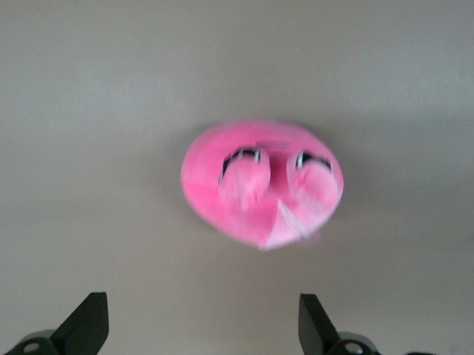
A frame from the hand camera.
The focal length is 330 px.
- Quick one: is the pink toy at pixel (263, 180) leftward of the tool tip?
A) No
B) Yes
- A)
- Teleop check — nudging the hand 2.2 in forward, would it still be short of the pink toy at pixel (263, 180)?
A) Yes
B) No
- A)
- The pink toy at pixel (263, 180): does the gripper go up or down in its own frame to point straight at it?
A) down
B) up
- B)
